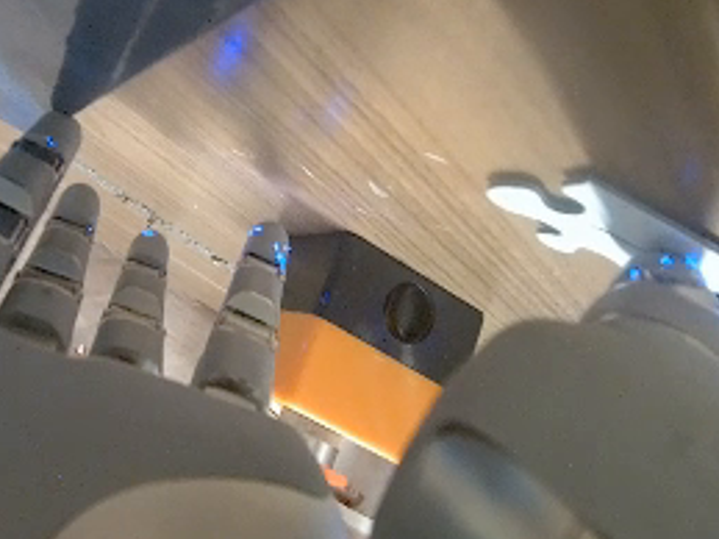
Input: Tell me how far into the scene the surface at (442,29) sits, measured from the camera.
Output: 11.1 cm
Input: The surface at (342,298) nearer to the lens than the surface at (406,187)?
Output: No
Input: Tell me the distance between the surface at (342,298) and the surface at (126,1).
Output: 15.7 cm
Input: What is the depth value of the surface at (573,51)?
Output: 10.7 cm
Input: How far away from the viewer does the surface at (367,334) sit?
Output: 24.2 cm
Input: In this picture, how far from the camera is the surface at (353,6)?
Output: 11.2 cm
